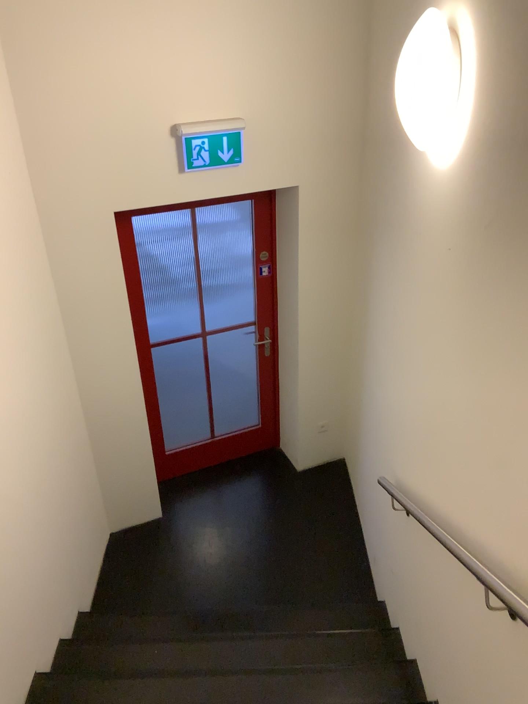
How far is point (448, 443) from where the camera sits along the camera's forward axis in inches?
76.7

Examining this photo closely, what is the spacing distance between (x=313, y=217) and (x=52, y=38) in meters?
1.59

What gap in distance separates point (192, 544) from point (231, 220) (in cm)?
207

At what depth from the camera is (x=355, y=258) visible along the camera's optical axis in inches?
140

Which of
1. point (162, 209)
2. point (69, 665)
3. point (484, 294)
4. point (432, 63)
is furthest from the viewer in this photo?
point (162, 209)

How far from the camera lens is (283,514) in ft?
13.0

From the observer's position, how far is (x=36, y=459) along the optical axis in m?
2.60

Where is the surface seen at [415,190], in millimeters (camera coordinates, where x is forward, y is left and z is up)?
(2256, -587, 595)

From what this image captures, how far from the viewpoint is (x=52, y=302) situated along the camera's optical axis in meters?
2.92

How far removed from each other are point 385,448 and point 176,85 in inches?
80.1

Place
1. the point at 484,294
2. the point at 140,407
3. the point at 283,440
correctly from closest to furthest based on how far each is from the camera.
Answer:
the point at 484,294, the point at 140,407, the point at 283,440

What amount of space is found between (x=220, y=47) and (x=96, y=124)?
693mm

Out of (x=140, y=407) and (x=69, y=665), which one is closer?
(x=69, y=665)

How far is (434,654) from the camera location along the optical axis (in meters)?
2.17

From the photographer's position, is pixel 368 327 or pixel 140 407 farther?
pixel 140 407

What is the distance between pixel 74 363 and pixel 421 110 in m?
2.20

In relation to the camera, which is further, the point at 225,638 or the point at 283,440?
the point at 283,440

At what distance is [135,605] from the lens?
3180 millimetres

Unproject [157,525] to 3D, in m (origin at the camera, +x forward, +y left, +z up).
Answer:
(3.90, 0.71, -1.20)

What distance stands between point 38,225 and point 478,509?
2218 mm

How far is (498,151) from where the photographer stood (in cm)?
147

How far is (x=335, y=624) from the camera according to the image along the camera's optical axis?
2.93 meters

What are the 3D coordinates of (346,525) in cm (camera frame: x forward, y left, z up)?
(387, -55, -119)
